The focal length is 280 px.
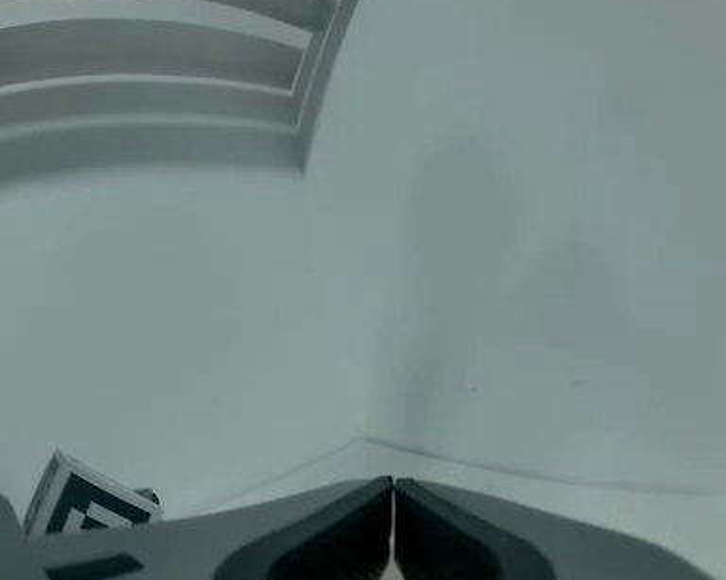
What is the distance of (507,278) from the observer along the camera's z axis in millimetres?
392

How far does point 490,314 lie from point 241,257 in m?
0.60

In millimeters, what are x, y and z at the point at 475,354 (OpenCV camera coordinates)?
(187, 105, 443)

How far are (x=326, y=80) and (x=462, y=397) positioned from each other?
0.89 metres

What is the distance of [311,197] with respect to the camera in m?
0.84

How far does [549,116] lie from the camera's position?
0.32m

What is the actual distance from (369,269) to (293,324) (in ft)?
0.86

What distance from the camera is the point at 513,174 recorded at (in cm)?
37.3

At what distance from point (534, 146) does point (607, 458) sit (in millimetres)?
449

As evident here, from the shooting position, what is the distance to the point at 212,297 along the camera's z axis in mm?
650

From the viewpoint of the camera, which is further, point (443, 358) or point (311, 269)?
point (311, 269)

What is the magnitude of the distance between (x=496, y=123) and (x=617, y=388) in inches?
16.29

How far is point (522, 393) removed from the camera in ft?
1.23

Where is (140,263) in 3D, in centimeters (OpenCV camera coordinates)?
(-49.7, -7.3, 57.2)

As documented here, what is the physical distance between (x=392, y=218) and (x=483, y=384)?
365mm

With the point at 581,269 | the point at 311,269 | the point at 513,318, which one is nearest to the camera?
the point at 581,269

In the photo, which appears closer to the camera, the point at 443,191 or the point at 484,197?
the point at 484,197

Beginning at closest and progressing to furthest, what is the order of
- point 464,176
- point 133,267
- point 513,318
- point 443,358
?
point 513,318
point 464,176
point 443,358
point 133,267

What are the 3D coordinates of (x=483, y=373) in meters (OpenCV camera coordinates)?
(0.198, 0.135, 0.432)

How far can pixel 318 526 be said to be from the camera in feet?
0.20

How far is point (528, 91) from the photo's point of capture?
0.34 meters

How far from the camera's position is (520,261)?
14.74 inches
